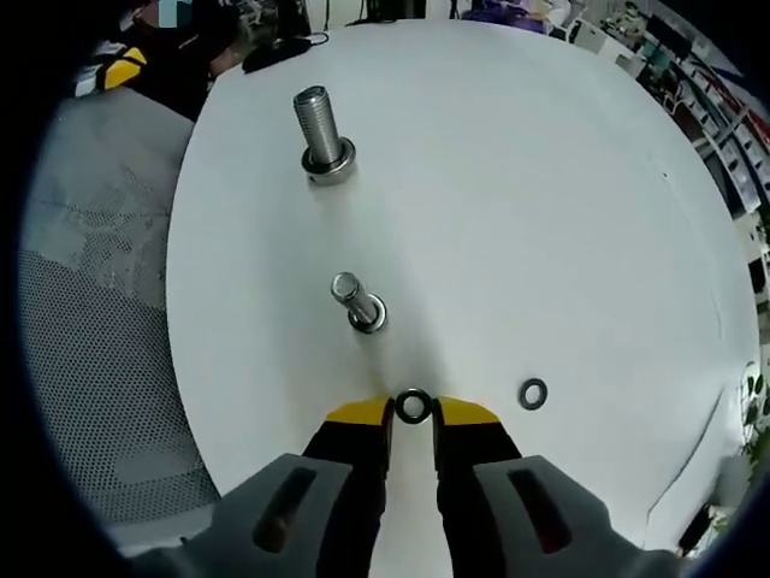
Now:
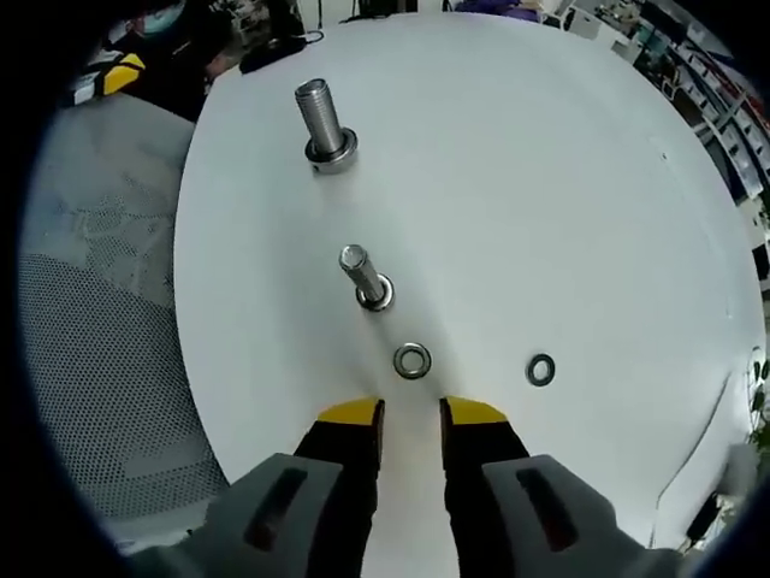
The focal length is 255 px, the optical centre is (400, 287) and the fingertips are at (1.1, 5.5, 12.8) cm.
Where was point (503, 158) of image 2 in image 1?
[504, 176]
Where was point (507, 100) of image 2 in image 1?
[510, 115]
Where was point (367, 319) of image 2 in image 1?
[359, 340]
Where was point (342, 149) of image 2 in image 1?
[339, 161]
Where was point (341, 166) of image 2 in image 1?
[338, 177]
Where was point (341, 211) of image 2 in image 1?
[336, 224]
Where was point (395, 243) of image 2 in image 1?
[390, 262]
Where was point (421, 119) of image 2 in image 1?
[422, 131]
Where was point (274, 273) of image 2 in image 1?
[266, 286]
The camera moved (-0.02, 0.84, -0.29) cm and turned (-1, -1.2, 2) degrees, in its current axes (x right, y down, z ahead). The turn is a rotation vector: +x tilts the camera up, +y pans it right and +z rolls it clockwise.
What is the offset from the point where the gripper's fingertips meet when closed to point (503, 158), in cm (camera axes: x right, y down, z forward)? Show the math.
Match in image 1: (504, 176)
Lens distortion: too large to triangulate
Depth by eye: about 16.5 cm
Right of the camera: about 7.9 cm
Down from the camera: about -9.9 cm
Offset = (right, down, depth) - fingertips = (7.9, -9.9, 16.5) - (1.1, 5.5, 12.8) = (6.8, -15.4, 3.7) cm
Between the fingers? no
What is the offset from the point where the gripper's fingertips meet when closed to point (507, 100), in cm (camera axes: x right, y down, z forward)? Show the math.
Match in image 1: (510, 115)
Lens distortion: too large to triangulate
Depth by eye: about 18.6 cm
Right of the camera: about 10.6 cm
Down from the camera: about -18.7 cm
Offset = (right, down, depth) - fingertips = (10.6, -18.7, 18.6) - (1.1, 5.5, 12.8) = (9.5, -24.2, 5.8) cm
Between the fingers? no
